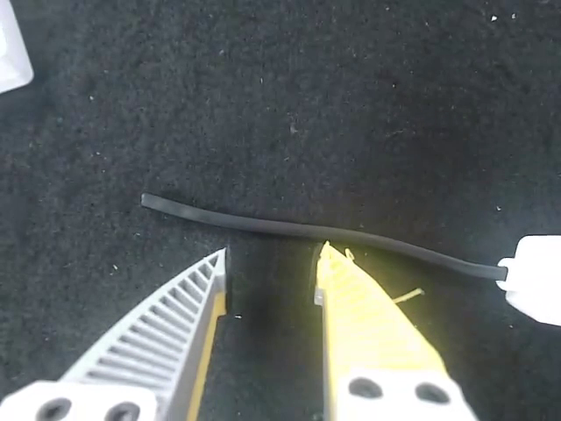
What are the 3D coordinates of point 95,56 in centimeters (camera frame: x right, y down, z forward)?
(-6.4, -5.4, 14.7)

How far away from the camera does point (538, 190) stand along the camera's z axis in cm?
15.5

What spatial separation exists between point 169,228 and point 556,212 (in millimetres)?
147

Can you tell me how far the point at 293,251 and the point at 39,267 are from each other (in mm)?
87

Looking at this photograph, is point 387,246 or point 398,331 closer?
point 398,331

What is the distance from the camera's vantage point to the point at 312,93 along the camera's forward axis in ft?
0.50

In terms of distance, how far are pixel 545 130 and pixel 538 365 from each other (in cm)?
9.0

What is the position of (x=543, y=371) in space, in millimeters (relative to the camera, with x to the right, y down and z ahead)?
(100, 61, 145)

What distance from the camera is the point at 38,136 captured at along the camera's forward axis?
14.2 centimetres

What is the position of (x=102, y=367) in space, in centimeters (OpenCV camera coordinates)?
(-3.2, 3.1, 7.5)

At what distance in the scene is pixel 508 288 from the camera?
14.8 centimetres

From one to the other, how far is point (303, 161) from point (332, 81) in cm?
3.4

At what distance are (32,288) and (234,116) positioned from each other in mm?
92

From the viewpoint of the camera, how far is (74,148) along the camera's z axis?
0.14m

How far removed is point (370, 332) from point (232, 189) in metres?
0.07

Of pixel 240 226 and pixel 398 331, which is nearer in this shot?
pixel 398 331

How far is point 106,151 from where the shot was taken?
14.3 cm

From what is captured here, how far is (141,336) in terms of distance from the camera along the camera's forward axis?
8.5 cm

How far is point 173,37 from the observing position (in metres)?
0.15

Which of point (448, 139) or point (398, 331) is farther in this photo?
point (448, 139)

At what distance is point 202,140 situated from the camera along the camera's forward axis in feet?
0.48
